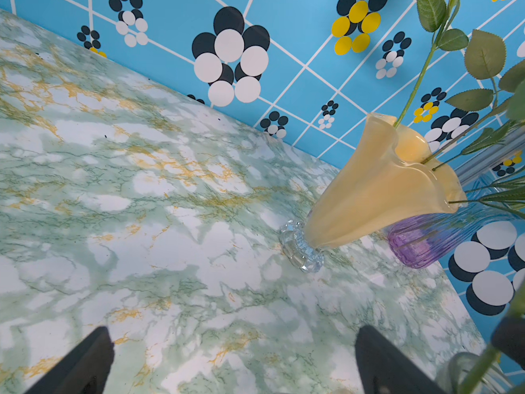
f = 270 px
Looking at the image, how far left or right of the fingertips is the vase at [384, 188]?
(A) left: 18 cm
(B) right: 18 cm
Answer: (B) right: 18 cm
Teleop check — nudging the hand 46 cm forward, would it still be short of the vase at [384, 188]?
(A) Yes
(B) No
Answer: (B) No
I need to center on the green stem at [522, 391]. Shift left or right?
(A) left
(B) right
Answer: (B) right
